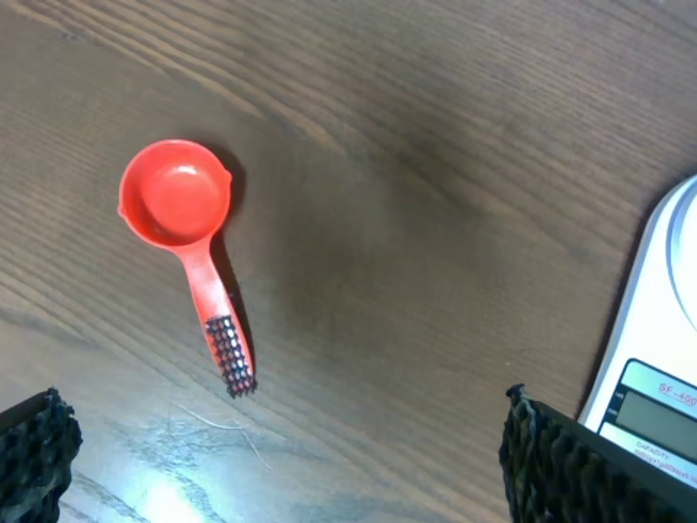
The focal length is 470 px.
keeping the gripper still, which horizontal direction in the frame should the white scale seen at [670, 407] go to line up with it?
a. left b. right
a.
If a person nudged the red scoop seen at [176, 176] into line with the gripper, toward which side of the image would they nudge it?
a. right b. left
a.
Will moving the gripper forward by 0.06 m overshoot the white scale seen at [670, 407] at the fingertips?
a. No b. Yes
a.
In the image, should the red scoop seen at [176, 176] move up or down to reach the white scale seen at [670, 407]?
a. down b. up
a.
